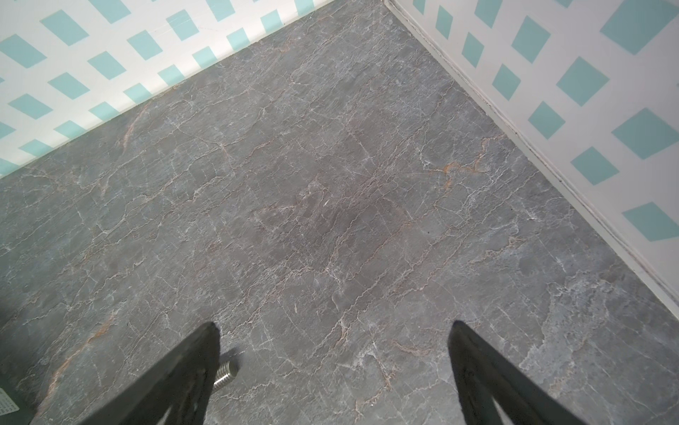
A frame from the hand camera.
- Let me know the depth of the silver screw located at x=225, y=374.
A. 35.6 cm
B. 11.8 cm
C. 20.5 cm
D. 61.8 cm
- C
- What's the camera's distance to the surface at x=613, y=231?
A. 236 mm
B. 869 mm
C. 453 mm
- A
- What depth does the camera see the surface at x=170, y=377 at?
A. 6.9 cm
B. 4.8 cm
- A
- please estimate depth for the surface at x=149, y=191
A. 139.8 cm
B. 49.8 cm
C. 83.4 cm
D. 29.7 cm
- D
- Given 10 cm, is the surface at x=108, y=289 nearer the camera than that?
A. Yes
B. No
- B
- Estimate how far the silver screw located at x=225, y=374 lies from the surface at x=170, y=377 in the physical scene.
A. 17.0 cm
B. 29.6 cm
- A
